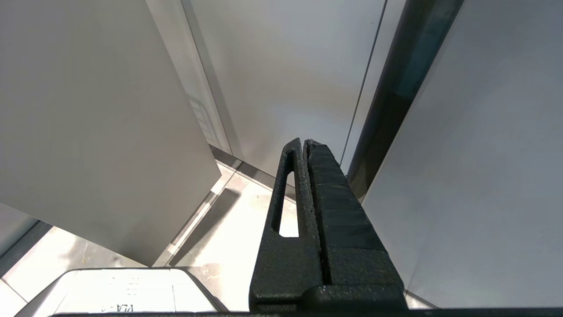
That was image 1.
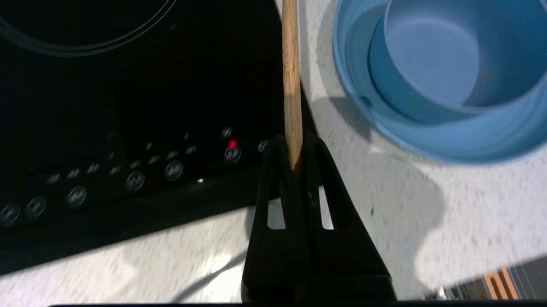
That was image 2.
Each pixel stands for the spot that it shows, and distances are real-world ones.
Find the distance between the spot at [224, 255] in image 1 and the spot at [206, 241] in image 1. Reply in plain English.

roughly 48 mm

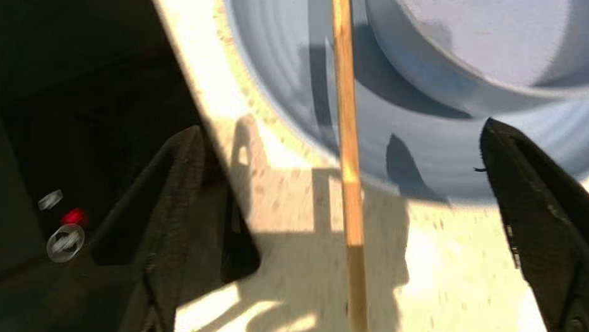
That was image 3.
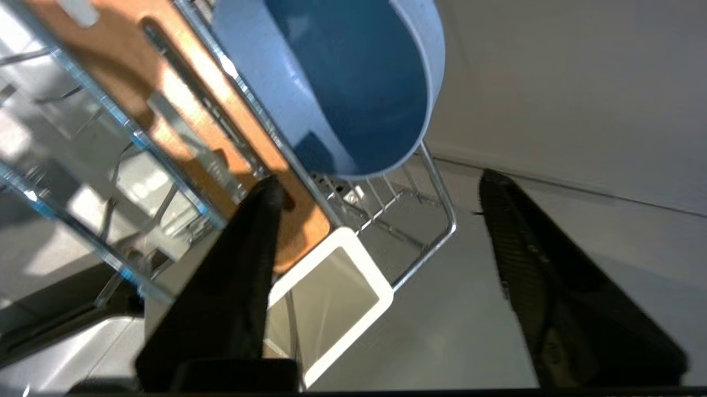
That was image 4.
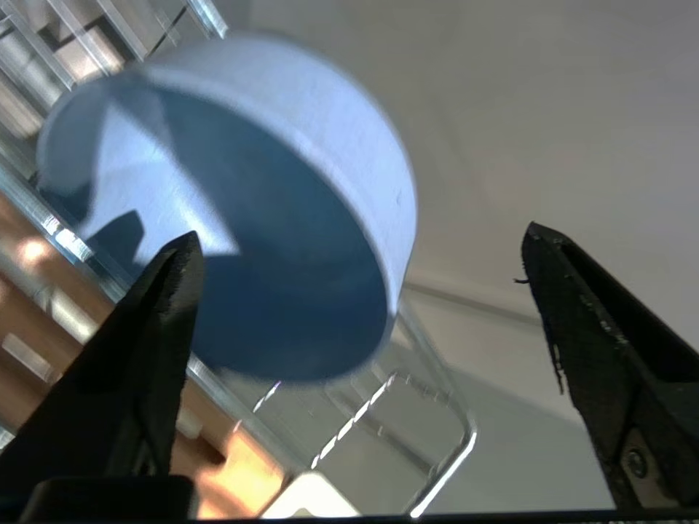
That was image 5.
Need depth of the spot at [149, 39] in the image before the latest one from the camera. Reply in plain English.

It's about 149 mm away.

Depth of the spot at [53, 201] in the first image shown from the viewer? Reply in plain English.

About 312 mm.

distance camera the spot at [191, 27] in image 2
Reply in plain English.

That's 236 mm.

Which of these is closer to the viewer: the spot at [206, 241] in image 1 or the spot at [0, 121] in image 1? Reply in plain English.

The spot at [0, 121] in image 1 is nearer.

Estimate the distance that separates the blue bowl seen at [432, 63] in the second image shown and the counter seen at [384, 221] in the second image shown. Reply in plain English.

Just about 137 mm.

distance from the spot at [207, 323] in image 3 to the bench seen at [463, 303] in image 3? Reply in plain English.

Around 105 mm, point to point.

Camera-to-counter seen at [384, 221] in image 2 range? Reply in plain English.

The camera is 210 mm from the counter seen at [384, 221] in image 2.

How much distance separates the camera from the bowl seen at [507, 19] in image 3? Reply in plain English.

179 mm.

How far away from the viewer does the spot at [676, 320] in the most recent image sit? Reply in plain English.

It's roughly 250 mm from the lens.

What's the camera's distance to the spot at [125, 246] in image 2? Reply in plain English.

Maybe 199 mm.

